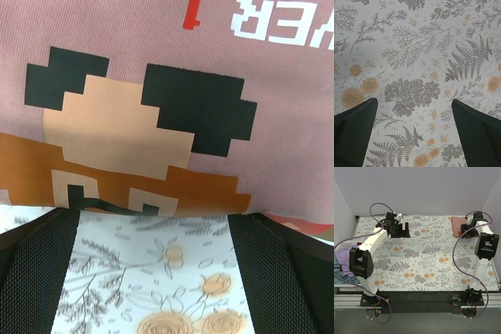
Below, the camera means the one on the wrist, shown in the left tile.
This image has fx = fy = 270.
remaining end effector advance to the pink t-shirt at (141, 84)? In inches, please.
around 0.7 inches
